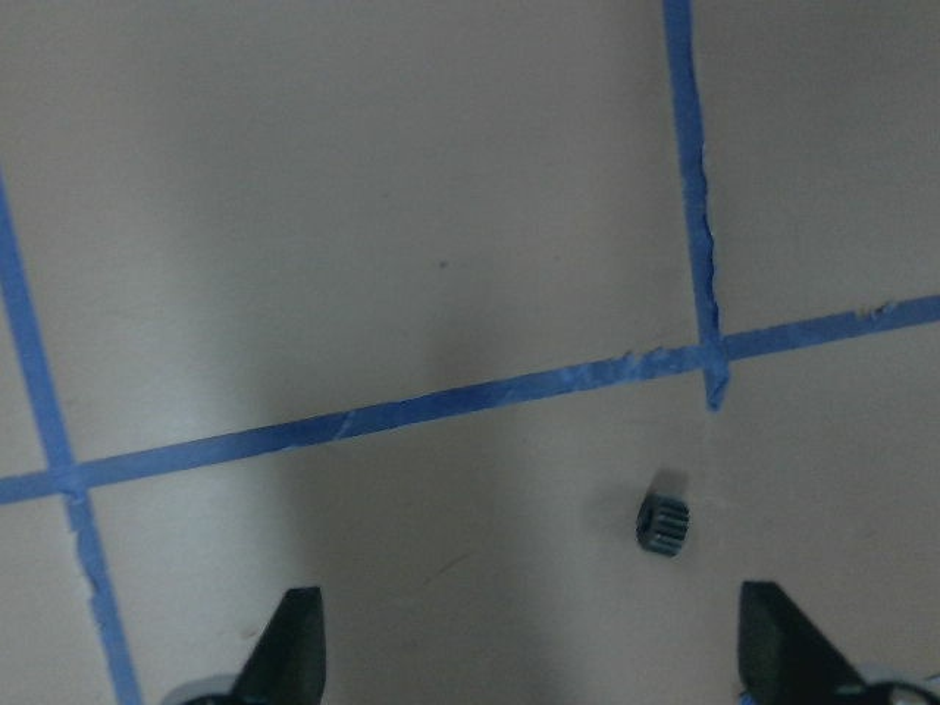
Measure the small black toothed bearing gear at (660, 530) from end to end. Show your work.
True span ≈ 2.1 cm
Edges: (655, 551), (669, 497)
Span in the image = sqrt((669 - 655)^2 + (551 - 497)^2) = 56 px
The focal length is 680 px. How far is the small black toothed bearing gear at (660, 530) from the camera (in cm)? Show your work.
Depth = focal length * true span / span in the image = 680 * 2.1 / 56 = 25.5 cm
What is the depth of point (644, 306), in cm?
25.0
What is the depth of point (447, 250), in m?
0.245
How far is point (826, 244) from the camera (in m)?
0.250
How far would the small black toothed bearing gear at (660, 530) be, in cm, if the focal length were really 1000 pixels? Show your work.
Depth = focal length * true span / span in the image = 1000 * 2.1 / 56 = 37.5 cm
